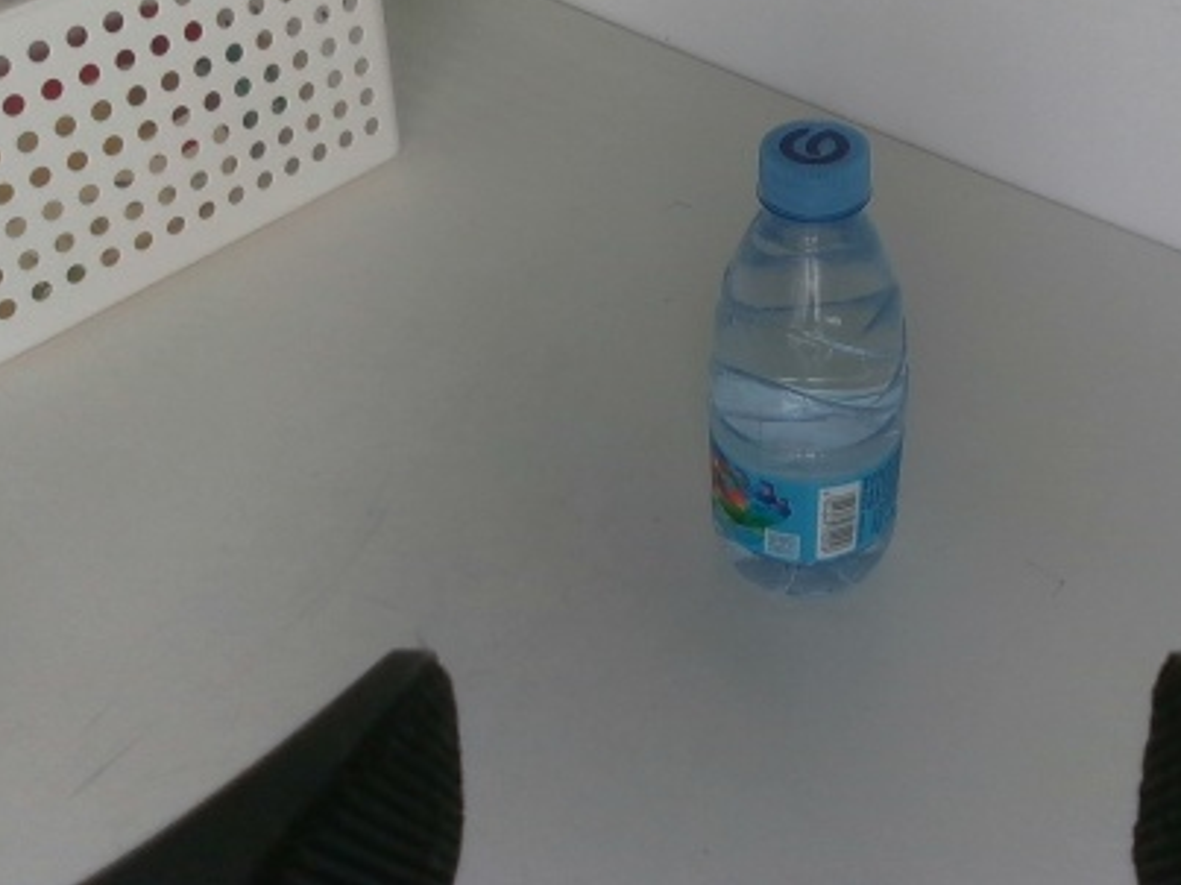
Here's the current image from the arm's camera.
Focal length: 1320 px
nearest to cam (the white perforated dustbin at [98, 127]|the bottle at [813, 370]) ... The bottle
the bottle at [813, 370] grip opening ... 5.9cm
